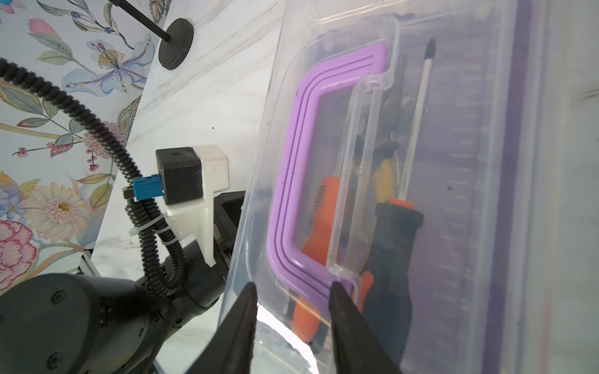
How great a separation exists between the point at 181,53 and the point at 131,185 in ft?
1.407

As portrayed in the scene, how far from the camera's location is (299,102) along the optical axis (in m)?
0.123

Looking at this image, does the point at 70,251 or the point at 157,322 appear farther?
the point at 70,251

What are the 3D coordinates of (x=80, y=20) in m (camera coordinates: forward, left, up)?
(0.476, 0.480, 0.335)

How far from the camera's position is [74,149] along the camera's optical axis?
1.682 feet

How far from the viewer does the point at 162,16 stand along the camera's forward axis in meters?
0.599

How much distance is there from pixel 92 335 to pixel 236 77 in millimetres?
347

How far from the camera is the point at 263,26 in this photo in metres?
0.350

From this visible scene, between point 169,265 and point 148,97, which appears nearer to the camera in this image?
point 169,265

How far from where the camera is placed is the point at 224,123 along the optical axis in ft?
1.170

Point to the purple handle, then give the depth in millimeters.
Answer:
(292, 162), 121 millimeters

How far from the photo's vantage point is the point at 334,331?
0.273 feet

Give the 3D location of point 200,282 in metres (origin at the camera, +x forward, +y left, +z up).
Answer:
(0.183, 0.079, -0.087)

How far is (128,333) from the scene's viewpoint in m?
0.133

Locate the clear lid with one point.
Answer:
(454,162)

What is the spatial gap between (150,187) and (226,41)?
1.160ft

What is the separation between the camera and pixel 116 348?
12.4 centimetres

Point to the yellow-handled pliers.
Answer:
(384,175)

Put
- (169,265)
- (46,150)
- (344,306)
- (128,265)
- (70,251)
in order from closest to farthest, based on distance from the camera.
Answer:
(344,306) < (169,265) < (128,265) < (46,150) < (70,251)

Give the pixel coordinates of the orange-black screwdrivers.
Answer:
(395,242)

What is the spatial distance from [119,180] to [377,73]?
0.642 meters
